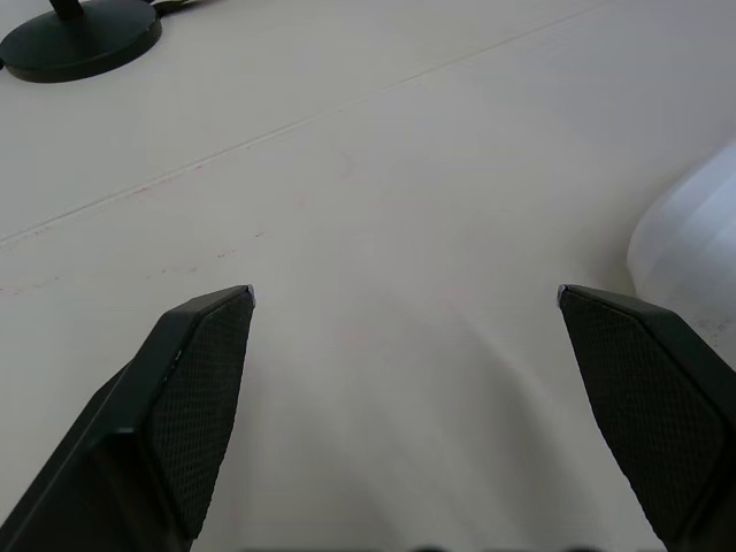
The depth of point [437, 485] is 0.119 metres.
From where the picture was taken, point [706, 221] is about 0.118 metres away.
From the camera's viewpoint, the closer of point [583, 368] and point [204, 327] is point [204, 327].
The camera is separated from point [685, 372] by 0.063 metres.
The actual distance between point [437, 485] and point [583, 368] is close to 0.051 metres.
